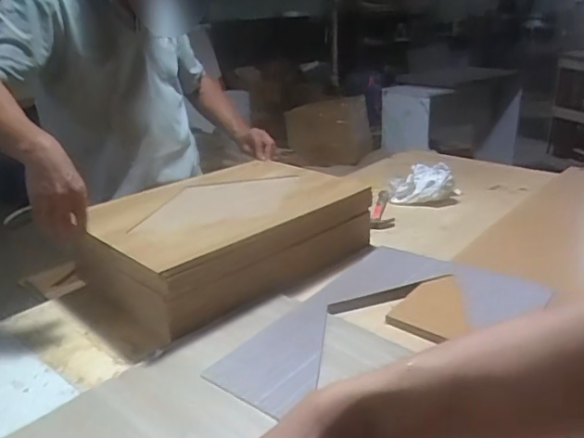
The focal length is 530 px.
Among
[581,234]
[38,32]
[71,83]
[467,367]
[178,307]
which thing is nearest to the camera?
[467,367]

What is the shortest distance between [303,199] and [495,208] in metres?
0.73

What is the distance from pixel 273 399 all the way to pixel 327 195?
2.041 ft

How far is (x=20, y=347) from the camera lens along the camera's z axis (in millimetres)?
953

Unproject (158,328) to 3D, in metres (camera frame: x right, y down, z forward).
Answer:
(-0.240, 0.197, 0.956)

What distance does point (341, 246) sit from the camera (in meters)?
1.28

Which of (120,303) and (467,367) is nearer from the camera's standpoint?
(467,367)

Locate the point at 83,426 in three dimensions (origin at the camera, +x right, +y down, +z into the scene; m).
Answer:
(-0.287, 0.285, 0.729)

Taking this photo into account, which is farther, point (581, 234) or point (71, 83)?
point (581, 234)

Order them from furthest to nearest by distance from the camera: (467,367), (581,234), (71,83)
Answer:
(581,234)
(71,83)
(467,367)

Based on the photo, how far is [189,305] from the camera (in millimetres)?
939

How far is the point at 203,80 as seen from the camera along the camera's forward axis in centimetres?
164.2

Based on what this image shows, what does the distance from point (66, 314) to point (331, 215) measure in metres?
0.60

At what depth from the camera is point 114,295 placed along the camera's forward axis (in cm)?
106.9

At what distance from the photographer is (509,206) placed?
1.64m

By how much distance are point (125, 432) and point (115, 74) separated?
87.2cm

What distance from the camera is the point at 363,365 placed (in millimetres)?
886

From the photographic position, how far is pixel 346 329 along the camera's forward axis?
0.97 meters

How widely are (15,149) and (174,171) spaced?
0.47 metres

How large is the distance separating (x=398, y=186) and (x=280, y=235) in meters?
0.74

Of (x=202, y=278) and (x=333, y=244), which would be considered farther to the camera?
(x=333, y=244)

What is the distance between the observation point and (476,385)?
0.34 meters

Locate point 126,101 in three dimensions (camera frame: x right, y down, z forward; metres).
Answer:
(-0.415, -0.294, 1.329)
